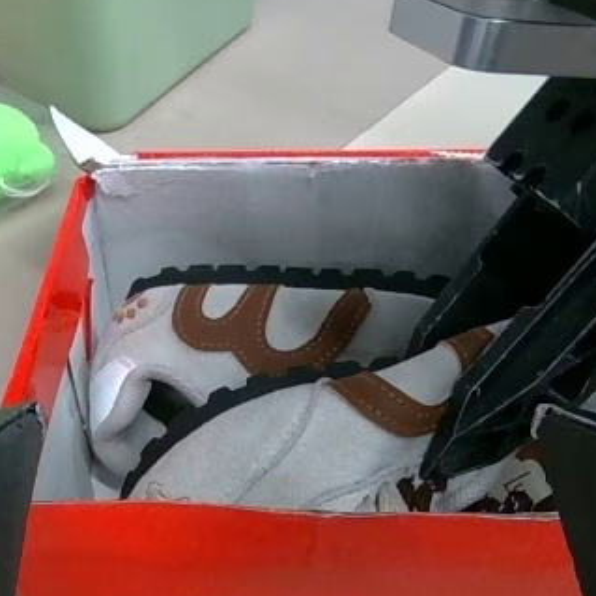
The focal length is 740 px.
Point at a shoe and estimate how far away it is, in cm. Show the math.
Position in the image: (204, 327)
Endpoints: (91, 395), (377, 271)
Apparent size = √((377 - 91)² + (395 - 271)²) = 312 px
Real size ≈ 9.7 cm
Depth = focal length × real size / apparent size = 740 × 9.7 / 312 = 23.0 cm
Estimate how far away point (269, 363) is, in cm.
22.0
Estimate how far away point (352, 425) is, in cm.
18.5
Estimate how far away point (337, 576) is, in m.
0.161
